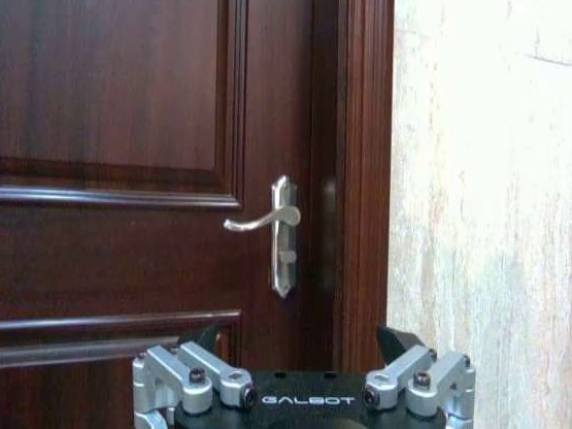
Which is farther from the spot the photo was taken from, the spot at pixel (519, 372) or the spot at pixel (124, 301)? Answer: spot at pixel (519, 372)
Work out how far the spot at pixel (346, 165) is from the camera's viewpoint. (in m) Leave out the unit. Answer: 0.471
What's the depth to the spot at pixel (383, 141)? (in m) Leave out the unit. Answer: 0.469
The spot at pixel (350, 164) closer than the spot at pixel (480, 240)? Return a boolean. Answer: true
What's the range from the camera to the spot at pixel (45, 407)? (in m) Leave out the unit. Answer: 0.456
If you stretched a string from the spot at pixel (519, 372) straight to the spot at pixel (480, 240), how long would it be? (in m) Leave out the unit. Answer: 0.194
